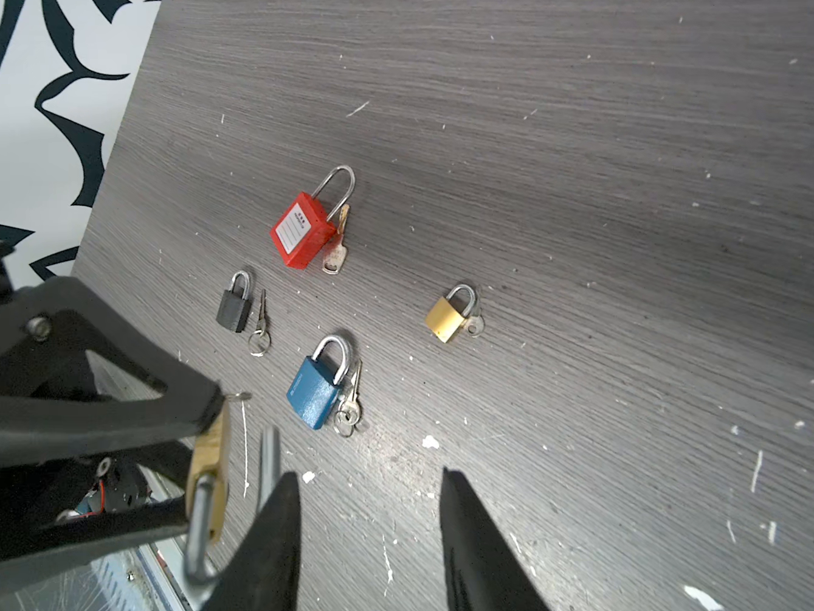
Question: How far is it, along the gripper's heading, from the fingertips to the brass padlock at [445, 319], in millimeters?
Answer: 150 millimeters

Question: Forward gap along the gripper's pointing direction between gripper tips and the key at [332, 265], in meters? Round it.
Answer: 0.23 meters

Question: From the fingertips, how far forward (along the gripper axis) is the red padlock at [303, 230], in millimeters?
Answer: 235 millimeters

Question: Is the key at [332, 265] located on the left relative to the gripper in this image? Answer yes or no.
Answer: yes

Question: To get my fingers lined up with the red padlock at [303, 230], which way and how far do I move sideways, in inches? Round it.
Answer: left by 2 inches

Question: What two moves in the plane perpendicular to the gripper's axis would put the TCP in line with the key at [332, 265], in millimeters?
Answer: left by 29 millimeters, then down by 64 millimeters

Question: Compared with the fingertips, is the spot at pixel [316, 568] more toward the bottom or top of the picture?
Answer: bottom

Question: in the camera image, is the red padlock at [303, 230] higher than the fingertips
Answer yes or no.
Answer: yes

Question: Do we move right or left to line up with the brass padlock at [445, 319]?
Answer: right

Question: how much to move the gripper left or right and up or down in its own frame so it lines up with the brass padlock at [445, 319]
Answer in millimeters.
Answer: right by 48 millimeters, then down by 59 millimeters

